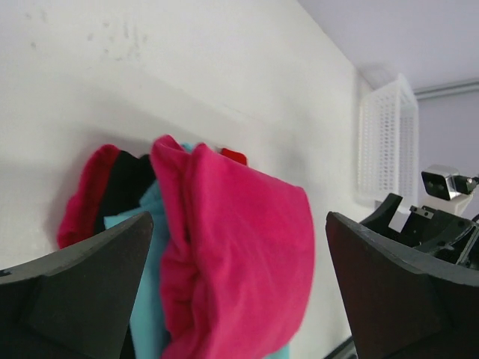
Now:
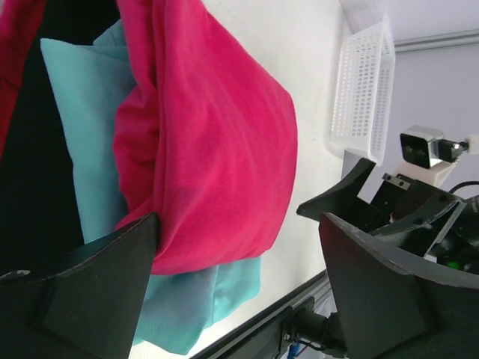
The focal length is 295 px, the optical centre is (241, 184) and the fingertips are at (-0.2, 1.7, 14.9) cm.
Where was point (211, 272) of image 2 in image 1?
out of view
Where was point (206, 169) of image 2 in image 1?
[235, 303]
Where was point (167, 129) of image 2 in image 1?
[203, 281]
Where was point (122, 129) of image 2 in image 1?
[166, 278]
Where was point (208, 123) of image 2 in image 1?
[233, 263]
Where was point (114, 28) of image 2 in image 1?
[154, 188]
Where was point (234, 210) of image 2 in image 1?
[258, 324]
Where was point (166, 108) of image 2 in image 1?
[199, 264]
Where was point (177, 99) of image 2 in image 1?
[207, 256]
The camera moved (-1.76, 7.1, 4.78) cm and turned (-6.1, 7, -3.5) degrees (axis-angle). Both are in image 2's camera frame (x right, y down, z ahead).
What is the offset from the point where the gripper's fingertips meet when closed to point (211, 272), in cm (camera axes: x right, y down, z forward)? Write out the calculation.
Match in image 1: out of view, so can't triangulate
Depth by eye ≈ 21.8 cm
Right of the camera = (x - centre x) × depth / focal length = (211 - 241) × 21.8 / 295 = -2.2 cm
Down from the camera = (y - centre y) × depth / focal length = (272 - 184) × 21.8 / 295 = 6.5 cm
From the fingertips = (right, down, depth) - fingertips = (-2.2, 6.5, 21.8) - (-0.2, 1.7, 14.9) = (-2.0, 4.8, 6.9) cm
Is that point where the fingertips would close? no
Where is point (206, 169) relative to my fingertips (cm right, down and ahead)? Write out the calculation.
Match in image 1: (235, 303)
Lens distortion: small
With the camera's turn undone = (235, 303) rotated by (6.1, -7, 3.5) degrees = (193, 267)
Disparity in y = 267 - 169 = 98 px
Pixels from centre = 267 - 184 = 83 px
Depth = (focal length × move down - pixels from centre × move ahead) / disparity = (295 × 7.1 - 83 × 4.78) / 98 = (2094.5 - 396.74) / 98 = 1697.76 / 98 = 17.3 cm
Right of the camera = (x - centre x) × depth / focal length = (206 - 241) × 17.3 / 295 = -2.1 cm
Down from the camera = (y - centre y) × depth / focal length = (169 - 184) × 17.3 / 295 = -0.9 cm
From the fingertips = (right, down, depth) - fingertips = (-2.1, -0.9, 17.3) - (-0.2, 1.7, 14.9) = (-1.9, -2.6, 2.4) cm
Is that point where the fingertips would close? no
